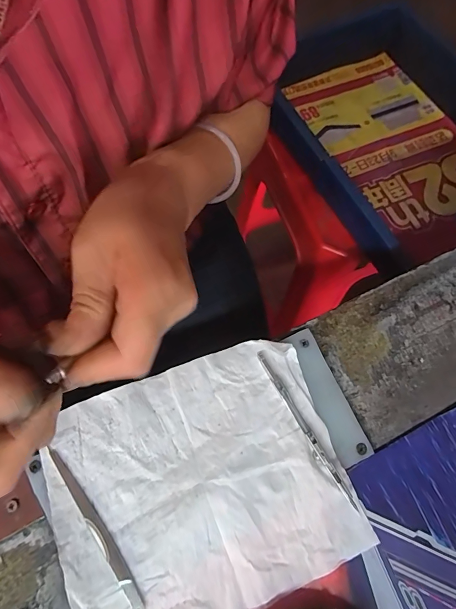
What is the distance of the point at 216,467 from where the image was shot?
231 millimetres

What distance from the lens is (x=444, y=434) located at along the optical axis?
25.0cm

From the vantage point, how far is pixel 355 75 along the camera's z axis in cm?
63.3

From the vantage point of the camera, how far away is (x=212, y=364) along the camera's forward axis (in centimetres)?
25.6

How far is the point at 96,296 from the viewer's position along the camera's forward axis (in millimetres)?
192

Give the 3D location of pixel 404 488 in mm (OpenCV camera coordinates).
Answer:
(115, 120, 237)

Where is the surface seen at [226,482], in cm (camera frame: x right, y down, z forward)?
(-0.1, 10.8, 22.6)

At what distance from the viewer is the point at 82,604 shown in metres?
0.21

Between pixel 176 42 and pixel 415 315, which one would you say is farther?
pixel 415 315

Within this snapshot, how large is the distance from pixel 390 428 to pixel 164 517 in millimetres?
158

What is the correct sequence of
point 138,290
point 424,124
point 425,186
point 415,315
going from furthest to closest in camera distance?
point 424,124, point 425,186, point 415,315, point 138,290

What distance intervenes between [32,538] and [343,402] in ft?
0.69

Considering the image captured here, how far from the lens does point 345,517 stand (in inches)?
8.94

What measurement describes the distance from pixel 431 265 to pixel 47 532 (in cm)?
32.9

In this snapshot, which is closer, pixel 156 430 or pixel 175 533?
pixel 175 533

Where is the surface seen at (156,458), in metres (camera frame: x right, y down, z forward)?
(-0.044, 0.096, 0.235)

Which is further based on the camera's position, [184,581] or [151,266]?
[184,581]

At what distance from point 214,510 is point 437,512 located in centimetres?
14.3

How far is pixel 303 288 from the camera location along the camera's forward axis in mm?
589

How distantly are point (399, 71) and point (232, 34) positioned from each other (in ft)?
1.80

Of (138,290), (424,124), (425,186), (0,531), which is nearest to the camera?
(138,290)

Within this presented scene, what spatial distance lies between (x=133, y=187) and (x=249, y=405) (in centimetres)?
15.0

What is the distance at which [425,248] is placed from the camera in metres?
0.49
